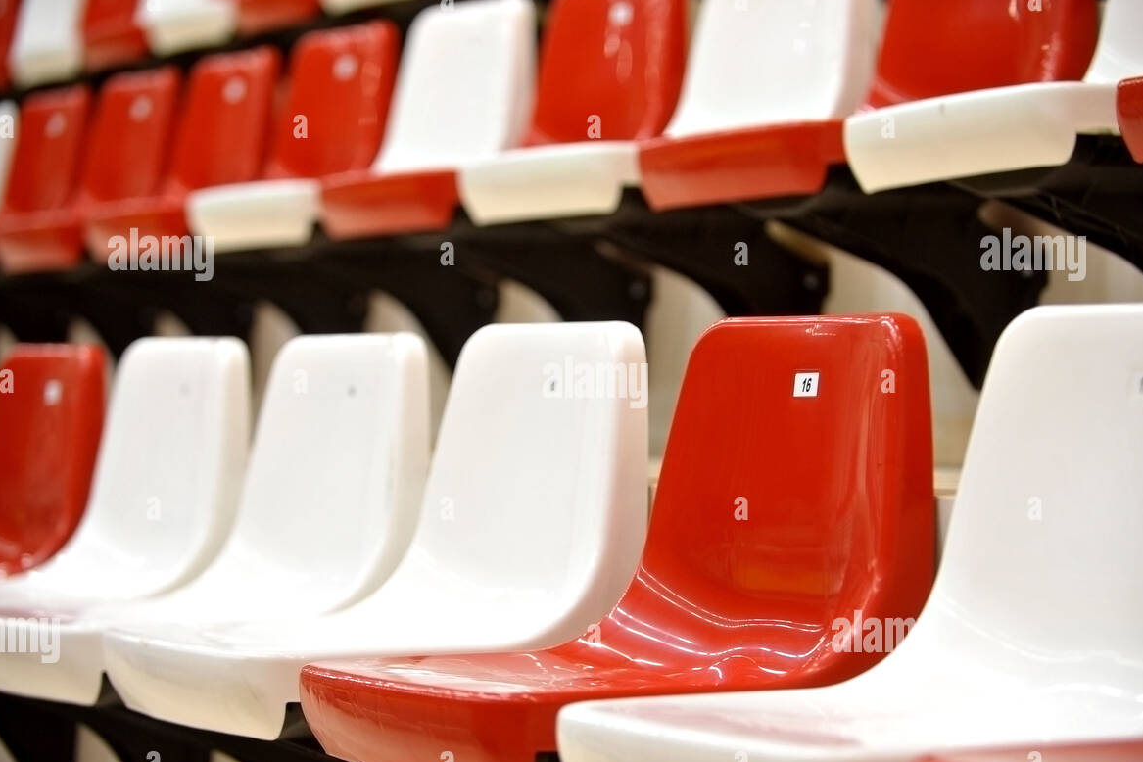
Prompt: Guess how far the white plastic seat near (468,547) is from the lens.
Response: 94.4 inches

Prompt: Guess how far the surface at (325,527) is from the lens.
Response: 101.2 inches

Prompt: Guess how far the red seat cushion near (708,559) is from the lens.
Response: 86.7 inches

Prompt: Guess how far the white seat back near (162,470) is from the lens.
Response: 110.8 inches

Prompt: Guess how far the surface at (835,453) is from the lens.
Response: 84.3 inches

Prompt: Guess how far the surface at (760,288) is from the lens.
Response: 109.6 inches

